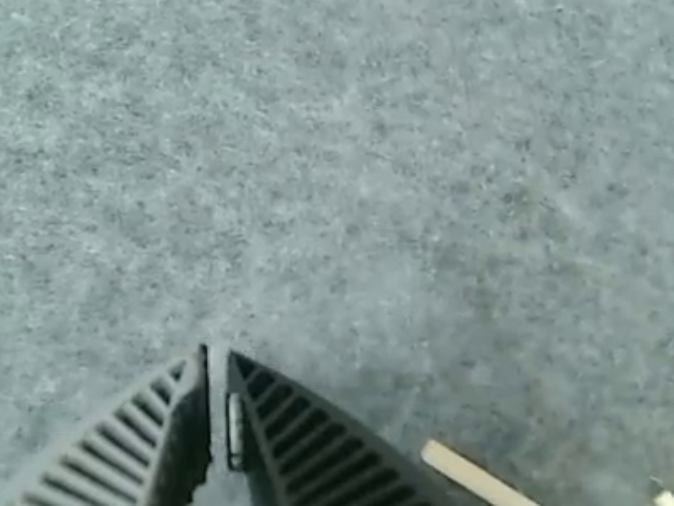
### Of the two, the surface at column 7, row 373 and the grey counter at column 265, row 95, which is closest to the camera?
surface at column 7, row 373

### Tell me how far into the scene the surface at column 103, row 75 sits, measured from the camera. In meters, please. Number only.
0.175

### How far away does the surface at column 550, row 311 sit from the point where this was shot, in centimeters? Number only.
18.8

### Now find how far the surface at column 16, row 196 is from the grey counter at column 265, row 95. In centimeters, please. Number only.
6.2

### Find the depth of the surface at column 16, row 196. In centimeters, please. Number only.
16.5

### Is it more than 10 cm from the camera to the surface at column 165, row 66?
Yes.

